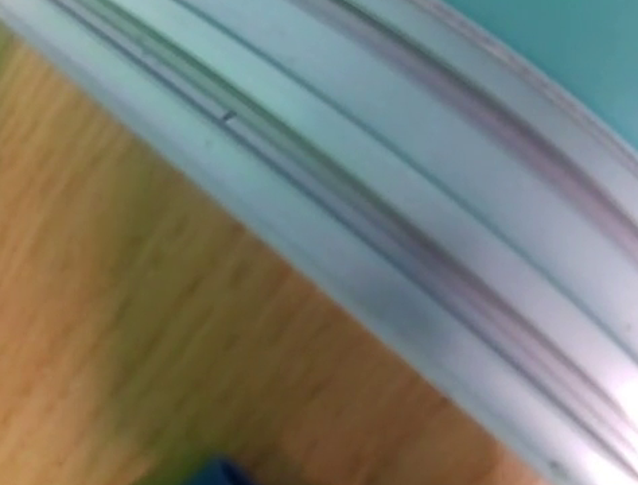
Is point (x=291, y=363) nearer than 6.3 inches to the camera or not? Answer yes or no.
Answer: yes
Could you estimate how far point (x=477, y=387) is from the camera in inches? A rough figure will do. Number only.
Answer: 4
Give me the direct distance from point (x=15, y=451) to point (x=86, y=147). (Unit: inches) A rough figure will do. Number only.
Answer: 3
